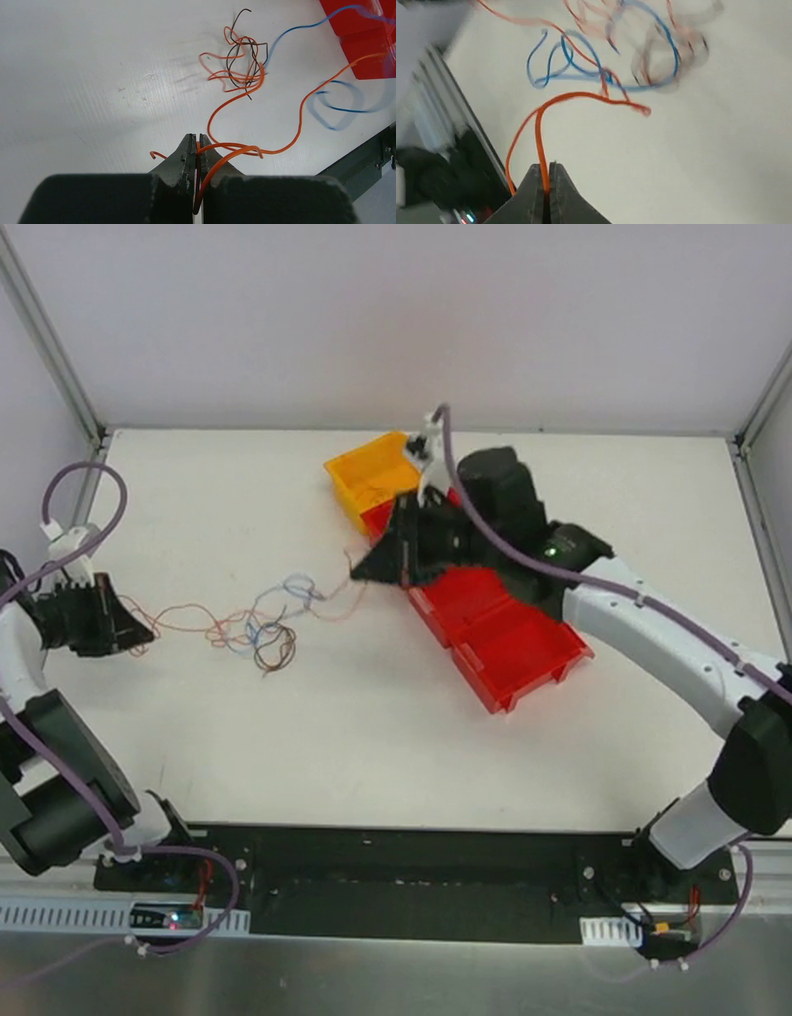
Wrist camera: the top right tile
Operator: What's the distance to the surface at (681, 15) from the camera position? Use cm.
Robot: 41.4cm.
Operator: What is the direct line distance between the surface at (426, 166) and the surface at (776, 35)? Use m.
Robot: 0.410m.
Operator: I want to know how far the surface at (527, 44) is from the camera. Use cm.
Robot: 54.7cm.
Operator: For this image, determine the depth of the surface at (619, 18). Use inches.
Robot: 18.1in.
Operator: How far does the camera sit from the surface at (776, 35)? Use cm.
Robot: 35.8cm.
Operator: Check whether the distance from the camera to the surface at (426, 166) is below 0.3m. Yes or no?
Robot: No.
